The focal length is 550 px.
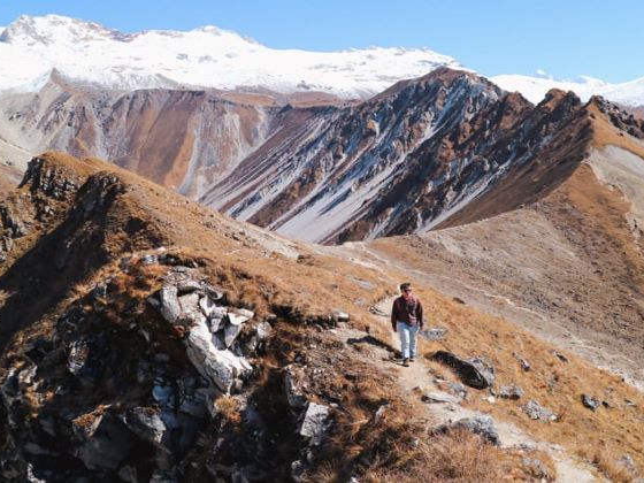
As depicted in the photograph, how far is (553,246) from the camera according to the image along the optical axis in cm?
5671

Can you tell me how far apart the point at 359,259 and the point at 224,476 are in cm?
4024

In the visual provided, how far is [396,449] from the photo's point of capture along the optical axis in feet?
33.6

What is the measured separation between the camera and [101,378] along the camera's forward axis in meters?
15.5

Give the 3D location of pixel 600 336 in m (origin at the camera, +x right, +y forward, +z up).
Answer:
(21.82, 42.04, -7.43)

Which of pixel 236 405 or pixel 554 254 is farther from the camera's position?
pixel 554 254

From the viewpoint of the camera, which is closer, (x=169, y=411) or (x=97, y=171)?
(x=169, y=411)

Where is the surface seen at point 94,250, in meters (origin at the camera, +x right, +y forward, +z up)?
(-10.93, 27.61, -0.42)

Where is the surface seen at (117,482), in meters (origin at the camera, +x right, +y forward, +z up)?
(-4.98, 13.95, -5.90)

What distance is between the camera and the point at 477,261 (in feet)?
177

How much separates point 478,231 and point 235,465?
5056 cm

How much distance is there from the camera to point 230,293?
15507mm

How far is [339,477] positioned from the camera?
10320mm

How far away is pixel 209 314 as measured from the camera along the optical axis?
1469cm

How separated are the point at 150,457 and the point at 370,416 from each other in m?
5.81

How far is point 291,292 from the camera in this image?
1583 centimetres

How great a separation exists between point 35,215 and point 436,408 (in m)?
32.3

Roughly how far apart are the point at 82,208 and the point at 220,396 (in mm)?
23100

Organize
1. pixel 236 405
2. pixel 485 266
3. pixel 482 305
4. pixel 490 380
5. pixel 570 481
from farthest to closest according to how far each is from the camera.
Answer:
pixel 485 266 > pixel 482 305 > pixel 490 380 > pixel 236 405 > pixel 570 481

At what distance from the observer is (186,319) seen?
14.4 metres

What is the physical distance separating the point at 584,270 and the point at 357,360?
4703 cm

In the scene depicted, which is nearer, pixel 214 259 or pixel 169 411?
pixel 169 411

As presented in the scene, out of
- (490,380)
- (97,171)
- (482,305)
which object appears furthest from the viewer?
(482,305)
